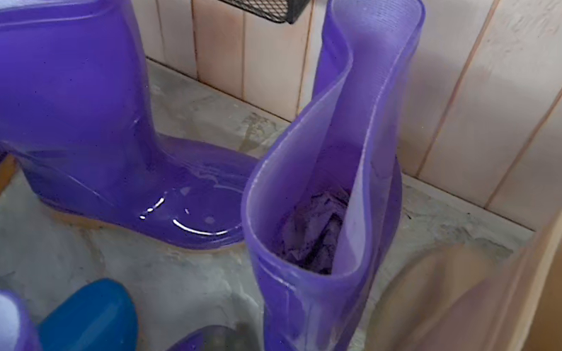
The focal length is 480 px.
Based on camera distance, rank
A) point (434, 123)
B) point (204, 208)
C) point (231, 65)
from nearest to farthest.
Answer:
point (204, 208)
point (434, 123)
point (231, 65)

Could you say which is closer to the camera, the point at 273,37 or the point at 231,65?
the point at 273,37

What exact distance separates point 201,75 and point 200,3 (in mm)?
106

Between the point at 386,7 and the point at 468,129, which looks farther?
the point at 468,129

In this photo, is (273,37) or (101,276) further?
(273,37)

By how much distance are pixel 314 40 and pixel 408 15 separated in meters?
0.23

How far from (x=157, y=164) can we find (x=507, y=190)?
1.115 feet

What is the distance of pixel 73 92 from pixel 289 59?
27.1 centimetres

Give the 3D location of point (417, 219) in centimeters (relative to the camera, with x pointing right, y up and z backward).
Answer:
(12.8, -3.4, -48.9)

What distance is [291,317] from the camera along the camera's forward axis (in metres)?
0.20

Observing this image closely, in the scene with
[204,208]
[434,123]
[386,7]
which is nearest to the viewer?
[386,7]

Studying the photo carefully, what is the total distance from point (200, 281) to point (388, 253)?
17.5 centimetres

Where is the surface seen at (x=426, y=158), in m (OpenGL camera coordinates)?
(0.149, 0.021, -0.522)

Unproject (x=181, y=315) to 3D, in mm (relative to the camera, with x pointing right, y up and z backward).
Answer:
(-90, -110, -434)

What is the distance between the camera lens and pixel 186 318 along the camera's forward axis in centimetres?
43.3

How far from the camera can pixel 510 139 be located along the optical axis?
1.497ft

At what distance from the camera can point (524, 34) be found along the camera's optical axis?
381 mm

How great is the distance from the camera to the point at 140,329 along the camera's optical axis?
42.7cm

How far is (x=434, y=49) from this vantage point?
1.392 ft

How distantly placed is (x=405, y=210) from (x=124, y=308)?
274mm

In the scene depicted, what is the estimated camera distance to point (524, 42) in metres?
0.39

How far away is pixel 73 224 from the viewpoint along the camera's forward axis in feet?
1.54

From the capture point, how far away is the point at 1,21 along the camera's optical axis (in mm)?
237
